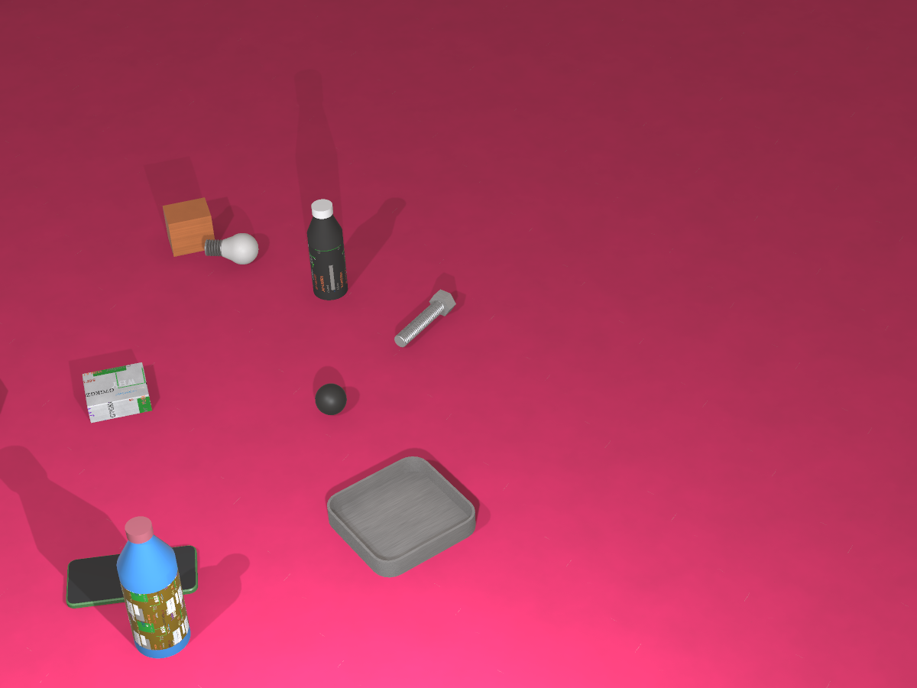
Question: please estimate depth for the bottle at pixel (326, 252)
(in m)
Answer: 2.48m

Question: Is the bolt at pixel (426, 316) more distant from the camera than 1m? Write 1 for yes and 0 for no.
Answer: 1

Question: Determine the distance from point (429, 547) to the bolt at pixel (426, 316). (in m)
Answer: 0.45m

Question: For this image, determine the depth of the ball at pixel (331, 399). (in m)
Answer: 2.32m

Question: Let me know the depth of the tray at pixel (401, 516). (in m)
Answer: 2.19m

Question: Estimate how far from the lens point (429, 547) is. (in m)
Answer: 2.12m

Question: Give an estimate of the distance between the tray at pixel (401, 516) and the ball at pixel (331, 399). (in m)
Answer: 0.21m

